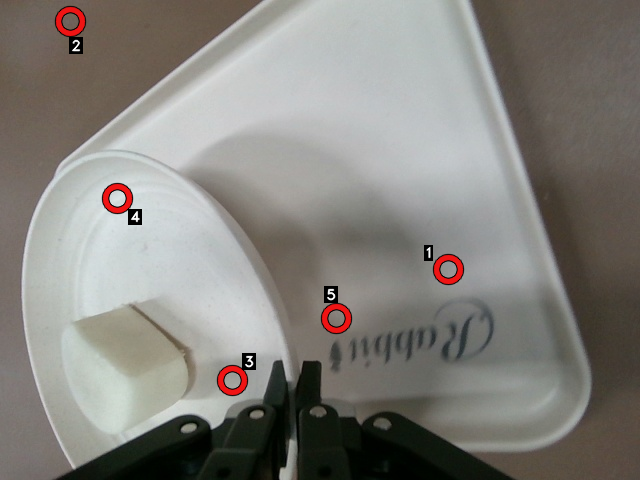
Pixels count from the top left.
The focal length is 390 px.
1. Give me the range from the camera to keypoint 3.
0.181 m
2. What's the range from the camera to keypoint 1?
0.174 m
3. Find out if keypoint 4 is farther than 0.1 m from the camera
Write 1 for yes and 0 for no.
1
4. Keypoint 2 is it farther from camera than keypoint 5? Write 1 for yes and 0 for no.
1
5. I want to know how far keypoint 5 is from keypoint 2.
0.282 m
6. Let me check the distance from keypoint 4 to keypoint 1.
0.164 m
